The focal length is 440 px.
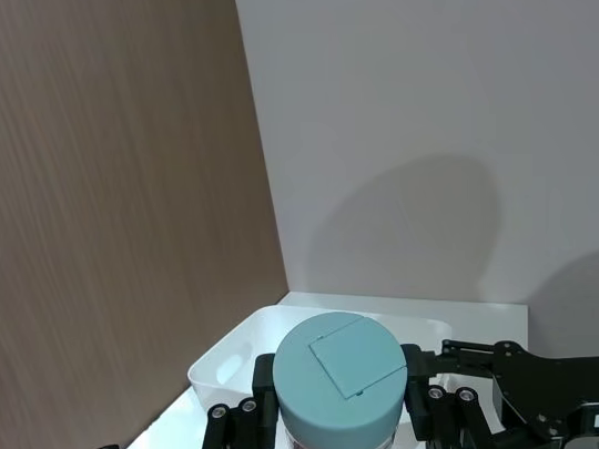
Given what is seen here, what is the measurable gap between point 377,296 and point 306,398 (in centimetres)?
75.6

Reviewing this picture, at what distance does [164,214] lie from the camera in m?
0.665

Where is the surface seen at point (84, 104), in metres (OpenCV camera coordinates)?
(-0.264, -0.148, 0.548)

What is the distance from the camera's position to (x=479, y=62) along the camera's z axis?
655mm

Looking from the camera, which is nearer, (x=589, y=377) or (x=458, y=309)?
(x=589, y=377)

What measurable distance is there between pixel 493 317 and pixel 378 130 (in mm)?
389

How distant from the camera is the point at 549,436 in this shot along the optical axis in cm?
22.1

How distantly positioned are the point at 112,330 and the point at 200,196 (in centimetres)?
25.0

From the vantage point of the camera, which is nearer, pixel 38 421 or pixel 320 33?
pixel 38 421

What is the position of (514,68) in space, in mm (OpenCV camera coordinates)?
(323, -236, 638)

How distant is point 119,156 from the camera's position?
1.949 ft

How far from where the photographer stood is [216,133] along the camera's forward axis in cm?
76.1

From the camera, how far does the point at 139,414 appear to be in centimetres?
62.6

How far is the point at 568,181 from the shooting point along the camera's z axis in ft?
2.179

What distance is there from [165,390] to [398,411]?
0.592 m

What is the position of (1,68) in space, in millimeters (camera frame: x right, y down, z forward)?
(-310, -163, 466)

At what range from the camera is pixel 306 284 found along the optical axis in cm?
96.2

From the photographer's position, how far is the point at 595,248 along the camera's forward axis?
684 millimetres

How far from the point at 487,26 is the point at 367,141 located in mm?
260

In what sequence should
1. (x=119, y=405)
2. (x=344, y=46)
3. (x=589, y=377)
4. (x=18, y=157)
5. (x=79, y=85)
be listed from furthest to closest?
(x=344, y=46)
(x=119, y=405)
(x=79, y=85)
(x=18, y=157)
(x=589, y=377)

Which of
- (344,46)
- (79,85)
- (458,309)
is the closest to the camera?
(79,85)

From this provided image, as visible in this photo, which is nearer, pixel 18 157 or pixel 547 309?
pixel 18 157

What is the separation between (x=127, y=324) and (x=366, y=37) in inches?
22.57
